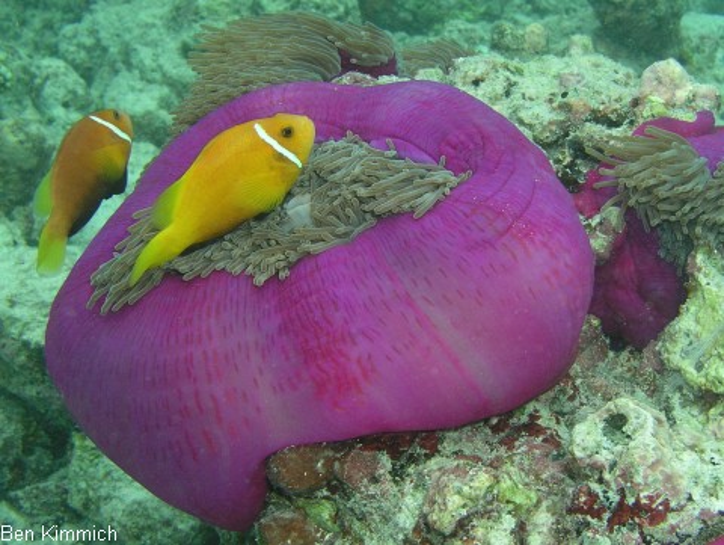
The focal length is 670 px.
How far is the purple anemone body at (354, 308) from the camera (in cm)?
26.2
